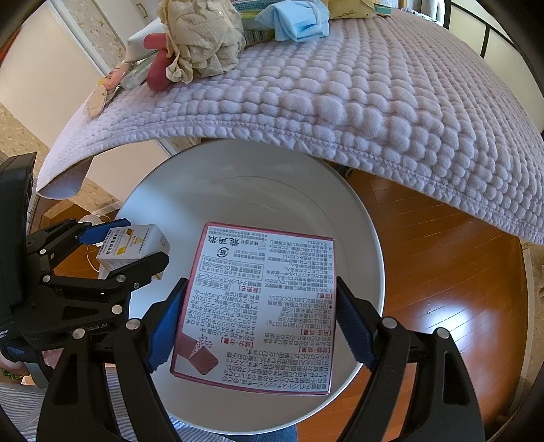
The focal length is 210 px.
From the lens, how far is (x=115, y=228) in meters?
0.141

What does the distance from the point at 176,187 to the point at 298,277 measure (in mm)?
148

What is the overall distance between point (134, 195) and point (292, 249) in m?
0.154

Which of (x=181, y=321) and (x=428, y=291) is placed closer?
(x=181, y=321)

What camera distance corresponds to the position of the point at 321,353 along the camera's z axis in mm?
81

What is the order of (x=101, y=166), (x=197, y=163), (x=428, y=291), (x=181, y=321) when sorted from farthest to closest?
1. (x=101, y=166)
2. (x=428, y=291)
3. (x=197, y=163)
4. (x=181, y=321)

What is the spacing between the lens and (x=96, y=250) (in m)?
1.240

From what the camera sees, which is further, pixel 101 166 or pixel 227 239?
pixel 101 166

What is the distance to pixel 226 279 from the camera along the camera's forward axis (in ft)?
0.321

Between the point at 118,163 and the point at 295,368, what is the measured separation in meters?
1.115

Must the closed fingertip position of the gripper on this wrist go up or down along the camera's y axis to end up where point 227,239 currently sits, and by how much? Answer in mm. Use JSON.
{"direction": "up", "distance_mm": 31}

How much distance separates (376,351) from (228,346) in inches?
2.45

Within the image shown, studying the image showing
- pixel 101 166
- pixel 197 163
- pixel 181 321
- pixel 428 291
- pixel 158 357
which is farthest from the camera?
pixel 101 166

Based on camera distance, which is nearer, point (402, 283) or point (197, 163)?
point (197, 163)

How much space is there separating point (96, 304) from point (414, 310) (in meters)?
0.992

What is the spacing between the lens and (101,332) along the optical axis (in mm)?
64

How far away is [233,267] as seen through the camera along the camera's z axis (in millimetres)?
101

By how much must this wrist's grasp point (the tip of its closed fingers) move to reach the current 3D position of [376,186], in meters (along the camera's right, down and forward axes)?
(0.560, -0.250, 0.781)

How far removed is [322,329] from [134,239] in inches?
5.24

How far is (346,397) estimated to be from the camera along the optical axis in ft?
2.092

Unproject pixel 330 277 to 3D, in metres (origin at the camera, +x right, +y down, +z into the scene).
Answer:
(0.034, 0.024, 0.101)

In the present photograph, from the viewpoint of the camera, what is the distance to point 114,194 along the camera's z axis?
1073 mm

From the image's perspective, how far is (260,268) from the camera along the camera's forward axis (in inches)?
4.00

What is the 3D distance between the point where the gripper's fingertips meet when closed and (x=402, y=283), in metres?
0.857

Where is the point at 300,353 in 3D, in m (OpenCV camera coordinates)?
(0.017, 0.055, 0.081)

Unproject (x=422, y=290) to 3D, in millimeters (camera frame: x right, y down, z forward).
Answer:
(689, 264, 682)

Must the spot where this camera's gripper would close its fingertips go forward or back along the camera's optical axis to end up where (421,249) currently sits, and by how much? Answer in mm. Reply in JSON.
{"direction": "forward", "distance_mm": 611}
